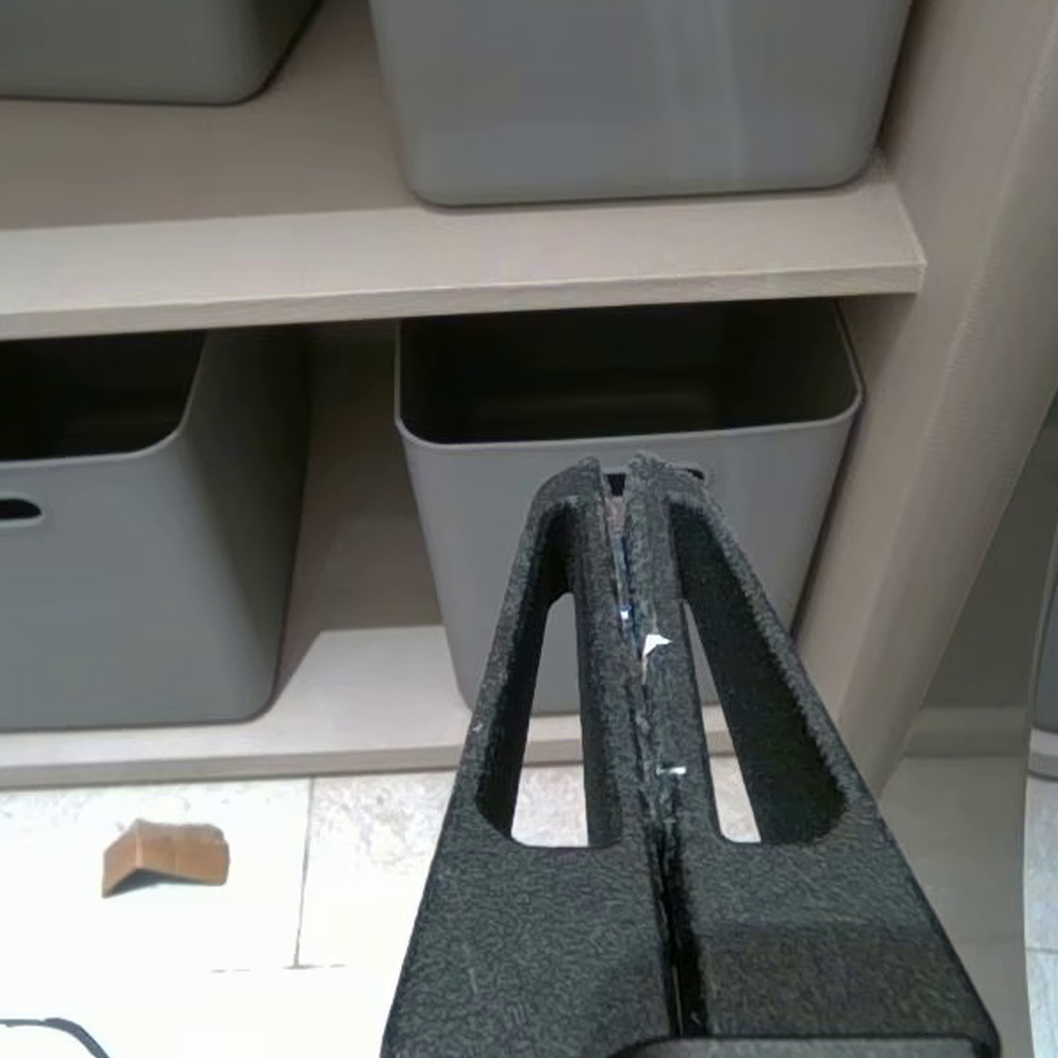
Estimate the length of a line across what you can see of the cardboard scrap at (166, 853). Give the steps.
Real span ≈ 8.7 cm
Edges: (103, 860), (227, 848)
Span in pixels = √((227 − 103)² + (860 − 848)²) = 125 px
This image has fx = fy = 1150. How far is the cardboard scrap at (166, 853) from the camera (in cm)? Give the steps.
Distance = focal length × real span / span in pixels = 1150 × 8.7 / 125 = 80.0 cm
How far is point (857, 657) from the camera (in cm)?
67.4
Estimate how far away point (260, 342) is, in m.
0.811
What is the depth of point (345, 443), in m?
1.000
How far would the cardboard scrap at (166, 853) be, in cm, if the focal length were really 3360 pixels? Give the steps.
Distance = focal length × real span / span in pixels = 3360 × 8.7 / 125 = 233.9 cm
